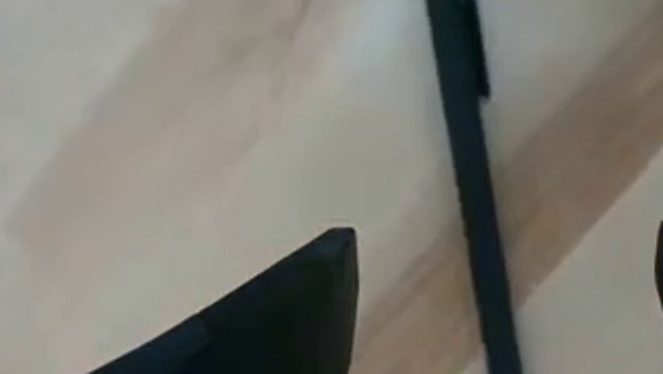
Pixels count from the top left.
- Along the viewing direction, how far away is the thin black pen near 472,171?
- 18.7 centimeters
- Along the viewing direction, how far away is pixel 319,296?
- 8.7 centimeters
- Give the depth of pixel 196,35 relative to the camera.
- 20.0 centimeters
- What depth does the camera see pixel 542,296 at?
- 19.2 centimeters
- What's the z-distance of pixel 15,298 from the camera?
- 22.3 centimeters
